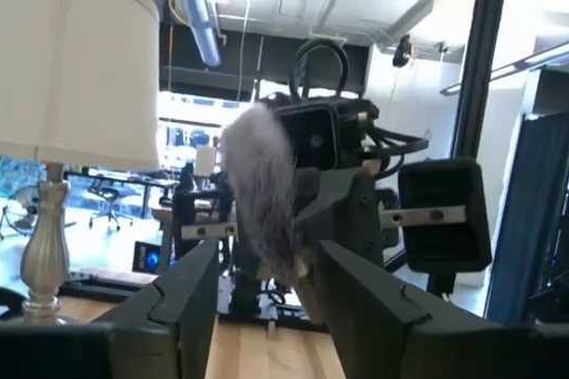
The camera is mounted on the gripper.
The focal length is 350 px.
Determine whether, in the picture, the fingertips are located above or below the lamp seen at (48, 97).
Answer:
below
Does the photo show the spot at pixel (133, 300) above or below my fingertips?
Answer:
below
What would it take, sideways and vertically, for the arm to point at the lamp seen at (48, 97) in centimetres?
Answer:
left: 19.5 cm / up: 3.1 cm
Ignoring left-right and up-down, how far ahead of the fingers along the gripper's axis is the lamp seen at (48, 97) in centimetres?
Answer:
25.1 cm
